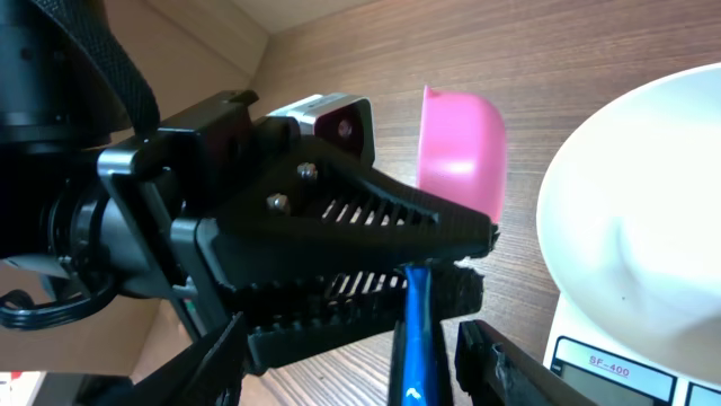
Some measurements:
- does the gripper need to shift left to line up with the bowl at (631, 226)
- no
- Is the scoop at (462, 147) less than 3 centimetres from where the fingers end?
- no
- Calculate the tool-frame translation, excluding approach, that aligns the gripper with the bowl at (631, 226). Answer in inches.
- You'd move 7.5 inches to the right and 1.9 inches down.
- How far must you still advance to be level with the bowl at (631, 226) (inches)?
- Close to 6.0 inches.
